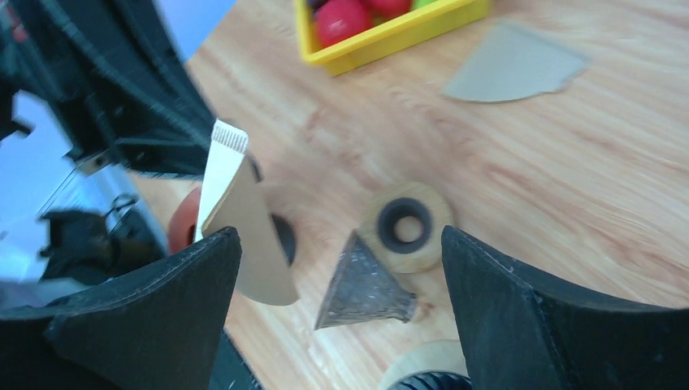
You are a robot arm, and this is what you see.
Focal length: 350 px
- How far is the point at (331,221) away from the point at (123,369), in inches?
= 14.4
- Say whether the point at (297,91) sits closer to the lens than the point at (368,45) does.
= no
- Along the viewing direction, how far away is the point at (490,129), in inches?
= 15.3
